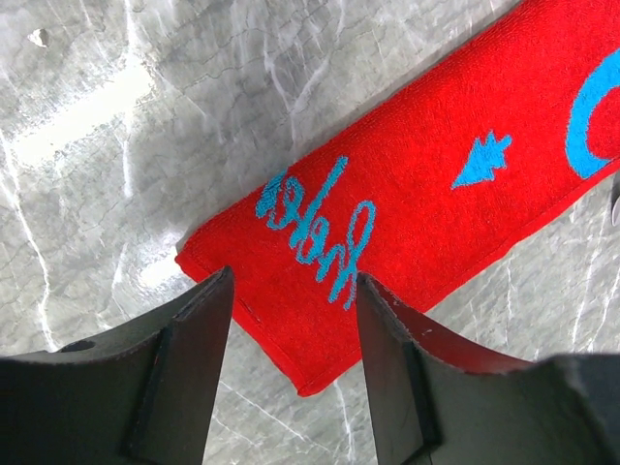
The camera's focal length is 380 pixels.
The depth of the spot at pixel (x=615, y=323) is 31.3 cm.
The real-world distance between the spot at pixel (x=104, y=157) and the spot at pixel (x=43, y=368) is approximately 13.8 cm.
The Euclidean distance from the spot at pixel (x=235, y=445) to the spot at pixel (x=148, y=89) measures 21.6 cm.
